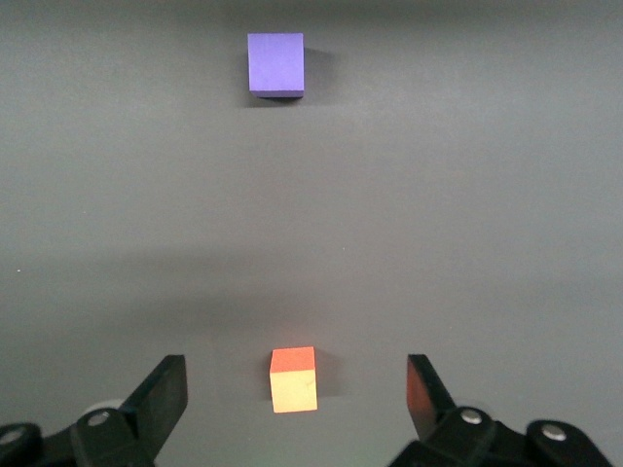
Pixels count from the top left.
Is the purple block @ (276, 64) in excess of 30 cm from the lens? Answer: yes
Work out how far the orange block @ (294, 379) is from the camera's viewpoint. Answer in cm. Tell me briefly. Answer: 51.0 cm or so.
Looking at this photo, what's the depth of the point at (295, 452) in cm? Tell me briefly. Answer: Around 60.2 cm.
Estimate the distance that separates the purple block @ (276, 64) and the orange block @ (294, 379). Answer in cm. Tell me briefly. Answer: About 39.8 cm apart.
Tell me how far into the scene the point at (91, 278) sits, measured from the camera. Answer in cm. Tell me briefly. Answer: 52.6 cm or so.
